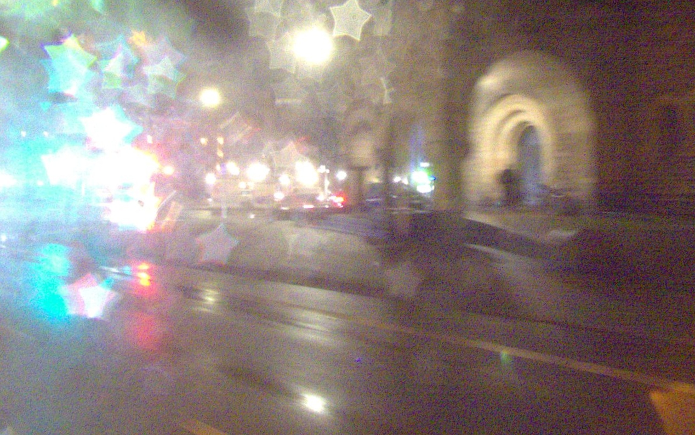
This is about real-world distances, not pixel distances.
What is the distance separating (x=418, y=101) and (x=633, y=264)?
8.44 meters

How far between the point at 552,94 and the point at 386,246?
9.10m

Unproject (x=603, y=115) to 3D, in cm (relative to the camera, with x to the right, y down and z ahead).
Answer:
(775, -302, 1666)

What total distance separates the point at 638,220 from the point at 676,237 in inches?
130

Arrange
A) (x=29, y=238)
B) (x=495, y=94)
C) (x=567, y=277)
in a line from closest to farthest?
(x=567, y=277)
(x=29, y=238)
(x=495, y=94)

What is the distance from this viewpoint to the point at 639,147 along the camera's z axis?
17.1 meters

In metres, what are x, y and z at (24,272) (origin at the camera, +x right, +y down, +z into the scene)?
(-5.82, 0.97, 9.78)

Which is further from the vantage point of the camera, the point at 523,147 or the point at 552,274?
the point at 523,147

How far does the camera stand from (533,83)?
18.1 meters

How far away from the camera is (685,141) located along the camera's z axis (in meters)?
16.3

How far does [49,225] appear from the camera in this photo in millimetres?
25032

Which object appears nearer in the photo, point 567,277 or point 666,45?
point 567,277

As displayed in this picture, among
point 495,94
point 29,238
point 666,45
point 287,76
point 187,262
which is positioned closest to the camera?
point 187,262

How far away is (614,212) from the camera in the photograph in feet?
52.8

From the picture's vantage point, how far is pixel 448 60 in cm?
1442

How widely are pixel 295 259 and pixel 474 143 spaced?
21.3 ft

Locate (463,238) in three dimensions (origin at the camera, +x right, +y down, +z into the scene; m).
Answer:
(2.88, 0.50, 13.80)

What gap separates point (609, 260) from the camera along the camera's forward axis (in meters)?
8.58

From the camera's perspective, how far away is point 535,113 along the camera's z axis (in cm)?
1948

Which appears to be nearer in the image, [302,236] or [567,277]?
[567,277]

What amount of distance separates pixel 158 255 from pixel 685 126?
49.7 feet

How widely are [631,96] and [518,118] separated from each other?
395cm

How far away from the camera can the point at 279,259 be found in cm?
1093
